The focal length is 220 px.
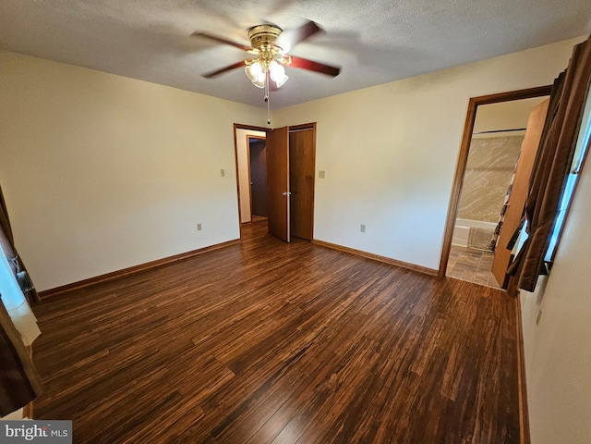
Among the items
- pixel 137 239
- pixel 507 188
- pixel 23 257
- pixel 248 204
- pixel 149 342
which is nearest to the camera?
pixel 149 342

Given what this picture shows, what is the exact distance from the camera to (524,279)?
1.39m

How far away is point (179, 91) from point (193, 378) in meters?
3.26

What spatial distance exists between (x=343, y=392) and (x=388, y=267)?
6.49 ft

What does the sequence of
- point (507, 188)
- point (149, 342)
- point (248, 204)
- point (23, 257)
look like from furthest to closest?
point (248, 204)
point (507, 188)
point (23, 257)
point (149, 342)

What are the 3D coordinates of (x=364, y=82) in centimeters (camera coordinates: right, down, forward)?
(85, -173, 276)

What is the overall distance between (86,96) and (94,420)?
9.34ft

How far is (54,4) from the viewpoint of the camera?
1346mm

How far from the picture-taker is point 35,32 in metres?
1.64

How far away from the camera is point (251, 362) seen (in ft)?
5.13

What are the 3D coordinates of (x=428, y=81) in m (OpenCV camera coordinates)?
(1.50, -1.57, 2.50)

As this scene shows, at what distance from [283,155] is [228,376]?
10.5ft

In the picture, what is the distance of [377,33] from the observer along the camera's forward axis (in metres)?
1.68

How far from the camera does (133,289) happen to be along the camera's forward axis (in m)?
2.50

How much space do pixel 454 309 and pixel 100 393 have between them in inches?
112

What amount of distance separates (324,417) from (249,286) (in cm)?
154

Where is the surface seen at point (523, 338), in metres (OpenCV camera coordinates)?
(1.73, 0.88, 1.68)

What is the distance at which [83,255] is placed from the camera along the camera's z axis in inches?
98.6

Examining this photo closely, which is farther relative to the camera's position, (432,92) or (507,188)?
(507,188)

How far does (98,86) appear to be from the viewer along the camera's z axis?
7.77 feet

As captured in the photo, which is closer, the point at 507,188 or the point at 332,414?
the point at 332,414

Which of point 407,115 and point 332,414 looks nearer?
point 332,414

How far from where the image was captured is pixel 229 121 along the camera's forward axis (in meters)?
3.54
